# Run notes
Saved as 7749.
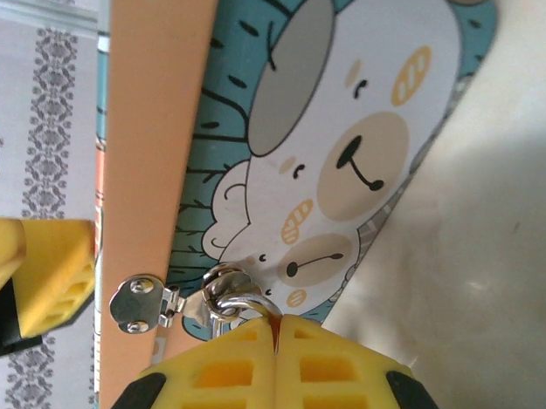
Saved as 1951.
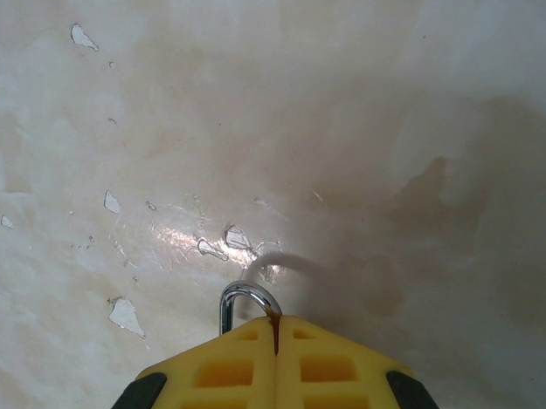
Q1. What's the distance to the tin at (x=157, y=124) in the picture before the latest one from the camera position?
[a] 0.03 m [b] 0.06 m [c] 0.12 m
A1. [b] 0.06 m

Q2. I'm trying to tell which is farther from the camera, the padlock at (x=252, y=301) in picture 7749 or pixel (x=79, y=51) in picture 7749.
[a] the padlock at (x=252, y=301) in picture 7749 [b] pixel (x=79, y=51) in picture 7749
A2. [b] pixel (x=79, y=51) in picture 7749

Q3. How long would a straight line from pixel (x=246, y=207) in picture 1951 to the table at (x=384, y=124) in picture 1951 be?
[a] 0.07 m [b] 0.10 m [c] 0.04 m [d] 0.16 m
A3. [c] 0.04 m

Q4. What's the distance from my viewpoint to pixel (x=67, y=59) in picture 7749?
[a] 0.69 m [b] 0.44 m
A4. [a] 0.69 m

